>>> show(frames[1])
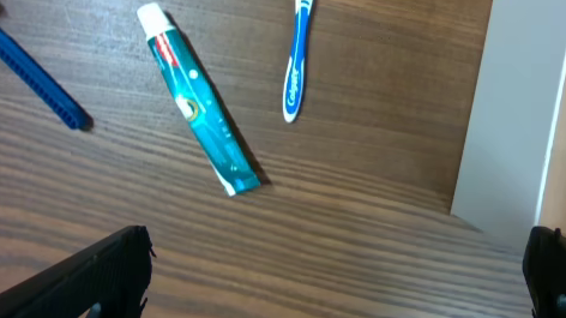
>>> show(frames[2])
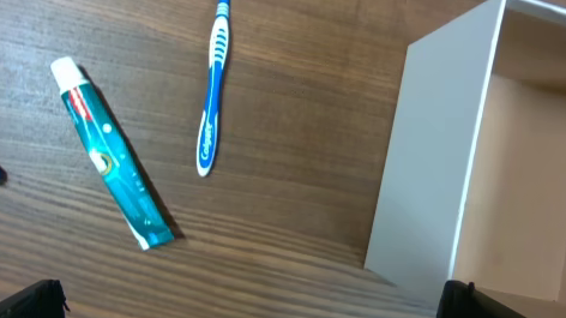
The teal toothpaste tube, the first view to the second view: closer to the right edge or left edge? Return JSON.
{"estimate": "left edge"}

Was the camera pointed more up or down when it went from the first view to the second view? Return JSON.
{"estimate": "up"}

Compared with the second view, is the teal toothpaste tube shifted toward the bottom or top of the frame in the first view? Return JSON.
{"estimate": "top"}

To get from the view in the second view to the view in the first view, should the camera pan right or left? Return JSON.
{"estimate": "left"}

